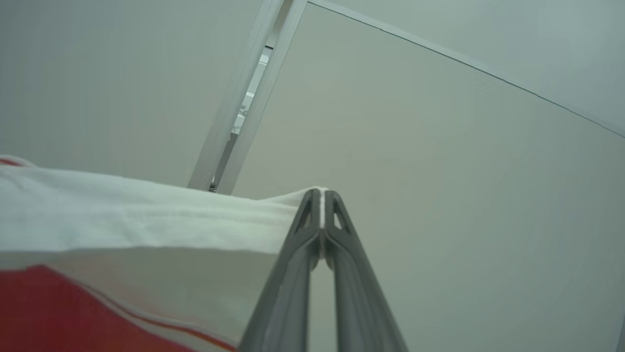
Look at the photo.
Operator: What's the 3D distance the surface at (180, 48) to the surface at (529, 274)?
Robot: 0.901 m
Operator: How far does the surface at (135, 131) sit from the surface at (256, 124)?
Robot: 0.262 m
Operator: Estimate how far the surface at (152, 67) lies from the surface at (585, 283) in the physical scene.
Robot: 1.065 m
